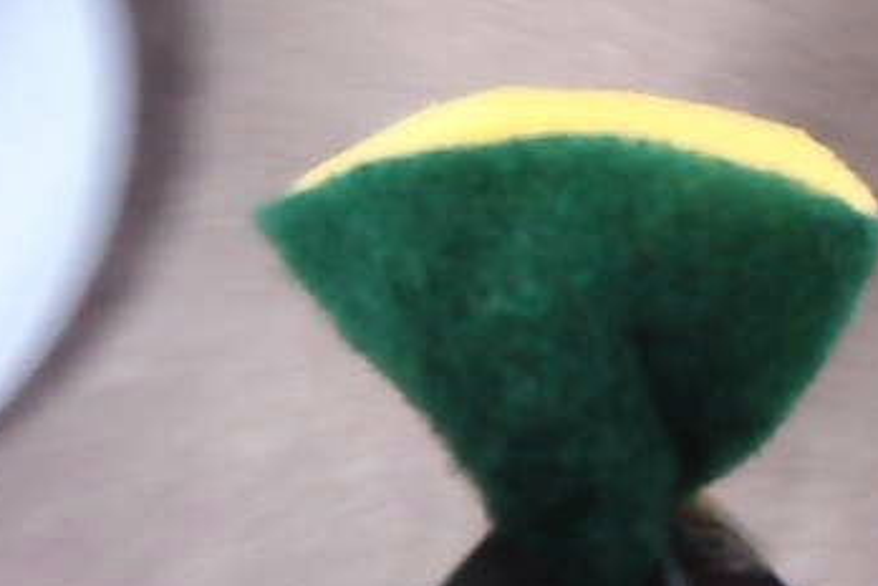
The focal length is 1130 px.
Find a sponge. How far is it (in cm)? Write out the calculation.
Position in the image: (606, 281)
Opposite edges: (435, 423), (800, 132)
Apparent span = √((800 − 435)² + (423 − 132)²) = 467 px
Real span ≈ 4.5 cm
Distance from the camera = focal length × real span / apparent span = 1130 × 4.5 / 467 = 10.9 cm
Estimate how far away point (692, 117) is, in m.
0.108
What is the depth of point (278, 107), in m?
0.280
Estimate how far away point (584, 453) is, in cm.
9.9
